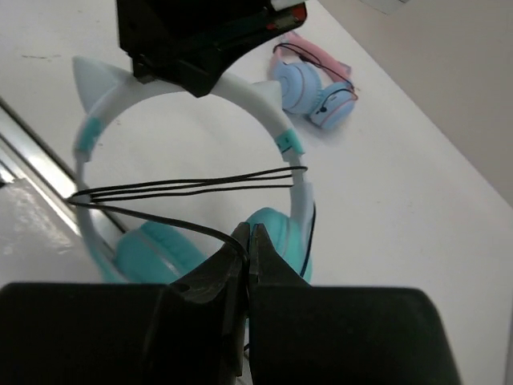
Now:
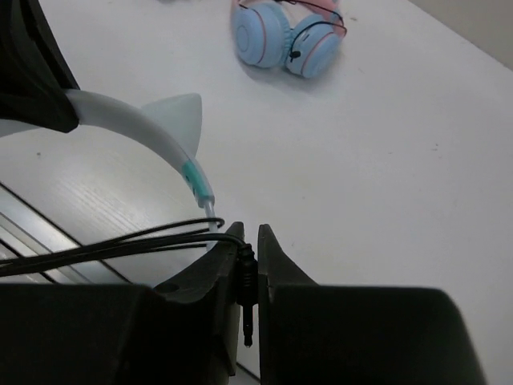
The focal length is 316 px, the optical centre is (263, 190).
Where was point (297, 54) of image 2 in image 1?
[324, 109]
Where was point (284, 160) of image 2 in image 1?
hidden
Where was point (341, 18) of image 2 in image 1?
[352, 87]
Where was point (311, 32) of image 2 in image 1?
[337, 95]
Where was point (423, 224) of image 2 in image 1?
[397, 264]
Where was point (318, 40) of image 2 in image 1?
[341, 103]
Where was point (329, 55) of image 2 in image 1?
[345, 115]
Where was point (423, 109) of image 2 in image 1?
[403, 172]
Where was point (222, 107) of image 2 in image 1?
[255, 137]
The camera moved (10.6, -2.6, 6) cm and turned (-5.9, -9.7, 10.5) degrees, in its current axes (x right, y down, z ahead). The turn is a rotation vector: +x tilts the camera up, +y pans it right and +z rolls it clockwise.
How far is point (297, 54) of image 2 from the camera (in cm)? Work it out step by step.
Match in image 1: (324, 109)
Lens distortion: small
Corrected for the turn = (324, 109) rotated by (5.9, 9.7, -10.5) degrees = (364, 53)
Parallax in x = 364 − 297 = 67 px
Pixels from centre = 364 − 263 = 101 px
Depth = (focal length × move right − pixels from centre × move ahead) ÷ parallax = (316 × 10.6 − 101 × 6) ÷ 67 = (3349.6 − 606) ÷ 67 = 2743.6 ÷ 67 = 40.9 cm
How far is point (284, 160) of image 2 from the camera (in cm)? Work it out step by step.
Match in image 1: hidden, so can't triangulate
Depth ≈ 41.3 cm
